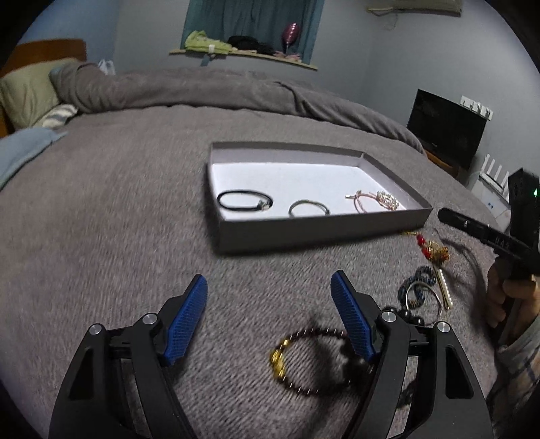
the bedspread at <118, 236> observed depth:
15.7 centimeters
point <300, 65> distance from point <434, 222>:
235.4 centimeters
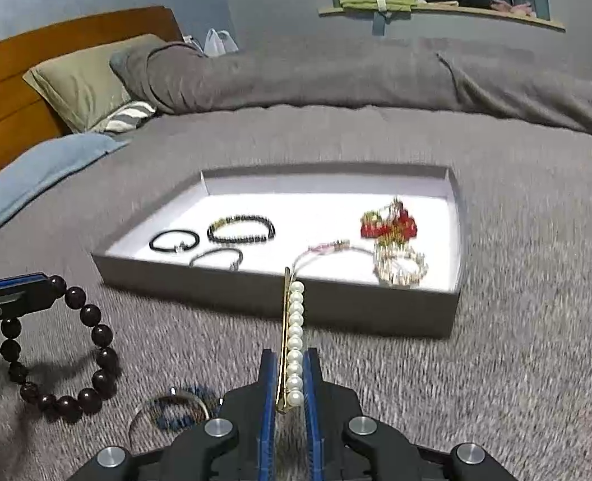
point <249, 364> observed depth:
18.3 centimeters
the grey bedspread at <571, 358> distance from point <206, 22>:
242.3 centimeters
